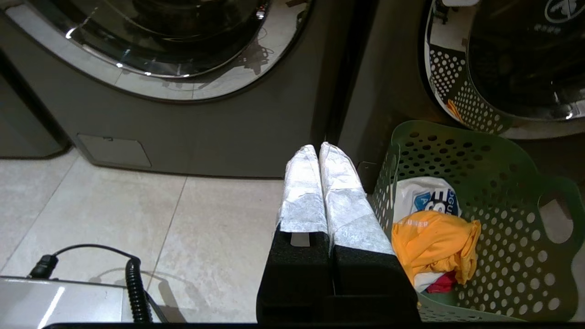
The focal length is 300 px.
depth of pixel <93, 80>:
0.604 metres
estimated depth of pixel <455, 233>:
0.640 metres
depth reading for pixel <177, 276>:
0.692 metres
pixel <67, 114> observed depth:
0.688 metres
